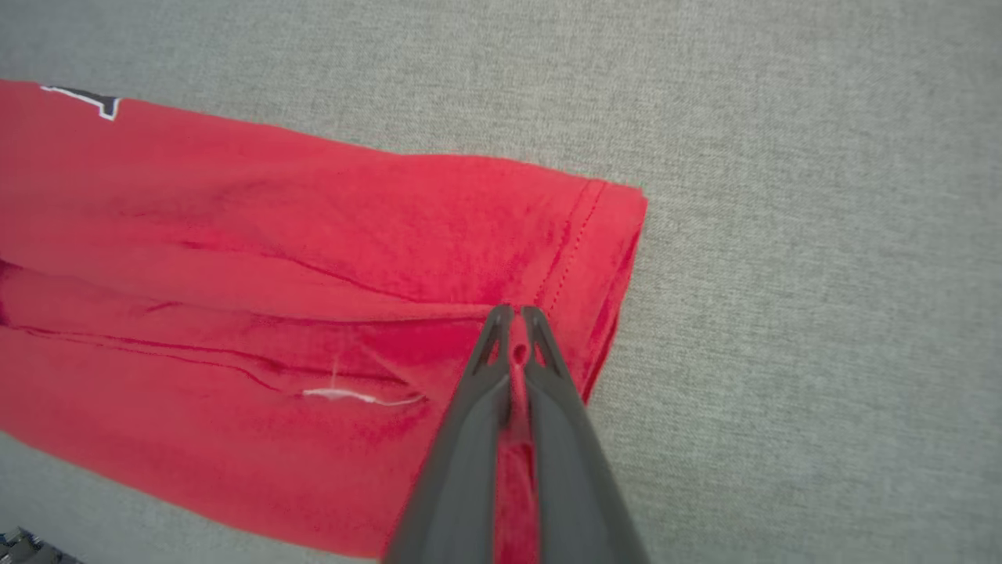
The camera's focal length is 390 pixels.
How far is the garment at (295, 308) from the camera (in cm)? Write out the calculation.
Physical span: about 13.6 cm
Edges: (259, 532), (323, 140)
Span in pixels = sqrt((323 - 259)^2 + (532 - 140)^2) = 397 px
Distance from the camera = focal length * physical span / span in pixels = 390 * 13.6 / 397 = 13.4 cm
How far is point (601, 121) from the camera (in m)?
0.13
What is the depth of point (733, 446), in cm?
11.6
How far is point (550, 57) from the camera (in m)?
0.14
